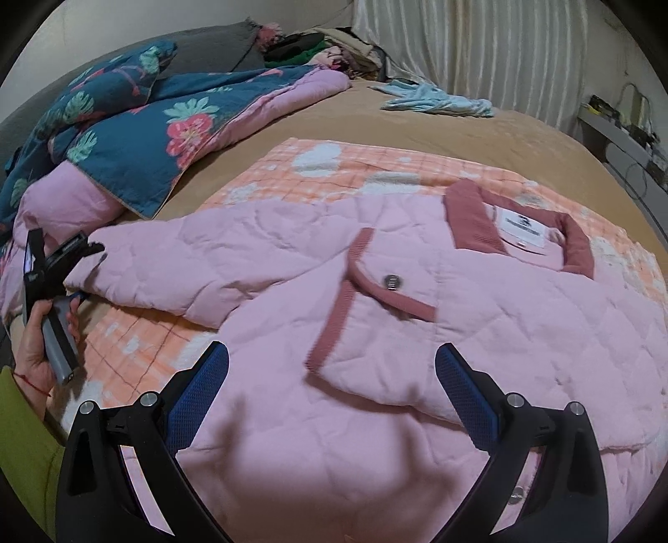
Q1. I want to know how far the surface at 406,260 is from the surface at 149,142.
A1. approx. 53.6 centimetres

Q2. I want to know how far the surface at 227,453 is from the camera.
A2. approx. 12.8 centimetres

Q3. Can you estimate how far the surface at 231,383 is from the surface at 227,453?
A3. approx. 5.3 centimetres

Q4. In this picture, how far from the camera is the surface at 150,182?
A4. approx. 39.1 centimetres

Q5. the surface at 231,383 or the surface at 149,142 nearer to camera
A5. the surface at 231,383

